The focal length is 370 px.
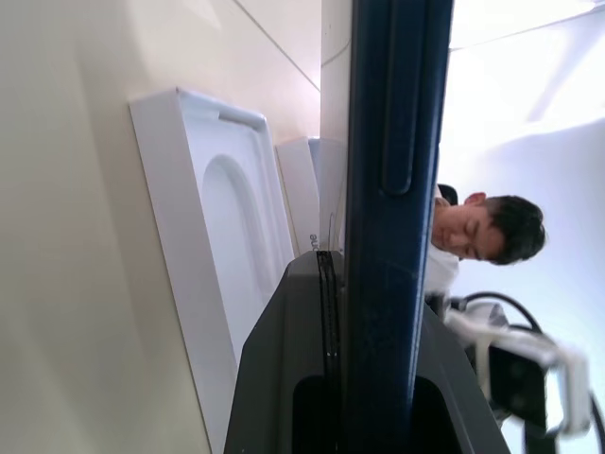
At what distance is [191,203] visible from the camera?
0.499ft

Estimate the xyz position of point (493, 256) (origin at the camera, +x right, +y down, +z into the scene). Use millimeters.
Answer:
(479, 69, 931)

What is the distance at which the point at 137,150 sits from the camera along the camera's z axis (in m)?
0.144

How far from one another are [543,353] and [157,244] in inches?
8.42

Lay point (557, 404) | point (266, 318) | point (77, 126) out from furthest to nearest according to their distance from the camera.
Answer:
point (557, 404)
point (77, 126)
point (266, 318)

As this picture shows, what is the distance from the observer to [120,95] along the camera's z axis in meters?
0.138

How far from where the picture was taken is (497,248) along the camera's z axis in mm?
922

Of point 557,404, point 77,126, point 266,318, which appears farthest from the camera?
point 557,404

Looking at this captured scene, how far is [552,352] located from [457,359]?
7.51 inches

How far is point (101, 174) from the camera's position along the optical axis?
12.6 centimetres

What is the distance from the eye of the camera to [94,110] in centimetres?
12.6

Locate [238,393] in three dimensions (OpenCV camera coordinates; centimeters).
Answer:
(-1.0, 2.6, 5.9)

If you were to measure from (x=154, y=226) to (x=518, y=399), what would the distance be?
0.220 meters

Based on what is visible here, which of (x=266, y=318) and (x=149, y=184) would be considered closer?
(x=266, y=318)

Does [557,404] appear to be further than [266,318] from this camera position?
Yes

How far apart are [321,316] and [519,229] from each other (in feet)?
3.272

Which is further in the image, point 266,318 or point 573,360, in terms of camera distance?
point 573,360

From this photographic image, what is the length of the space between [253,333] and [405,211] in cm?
3.4

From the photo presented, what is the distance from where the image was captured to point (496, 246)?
3.023ft

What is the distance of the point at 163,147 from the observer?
0.148 m

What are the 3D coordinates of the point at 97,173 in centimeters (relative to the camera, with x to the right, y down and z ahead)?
(-6.9, -1.9, 12.5)

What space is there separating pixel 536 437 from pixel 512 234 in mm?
798

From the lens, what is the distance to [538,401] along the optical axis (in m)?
0.204
